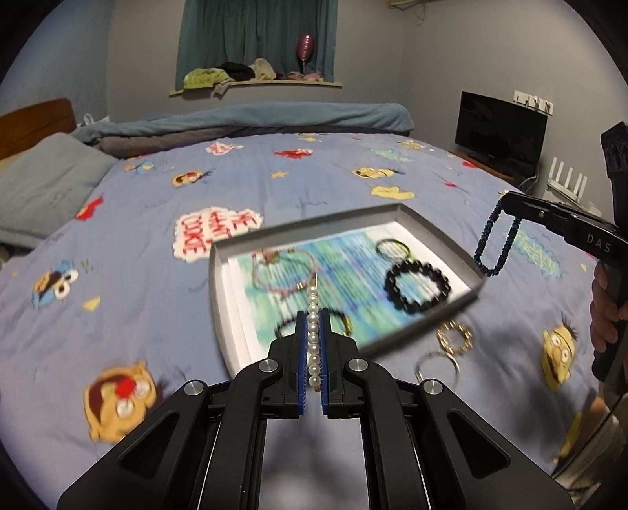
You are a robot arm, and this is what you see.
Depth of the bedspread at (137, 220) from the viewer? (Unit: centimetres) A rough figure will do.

~38 centimetres

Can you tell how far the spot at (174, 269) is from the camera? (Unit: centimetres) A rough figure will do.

~28 centimetres

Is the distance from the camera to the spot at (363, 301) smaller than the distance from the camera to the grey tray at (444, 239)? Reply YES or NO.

YES

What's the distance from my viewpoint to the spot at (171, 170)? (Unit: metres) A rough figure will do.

~0.61 metres

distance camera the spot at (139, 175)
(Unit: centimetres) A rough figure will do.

~58 centimetres

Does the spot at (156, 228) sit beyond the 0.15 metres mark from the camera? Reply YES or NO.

YES

